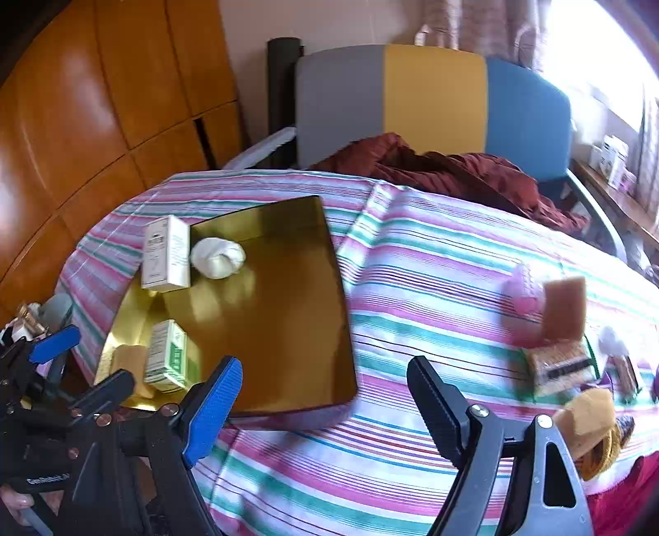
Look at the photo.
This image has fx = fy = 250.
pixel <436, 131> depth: 0.71 meters
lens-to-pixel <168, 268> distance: 0.28 meters
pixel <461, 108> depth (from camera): 0.62 meters
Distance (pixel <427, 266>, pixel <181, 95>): 1.27 meters
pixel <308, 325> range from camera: 0.26 meters
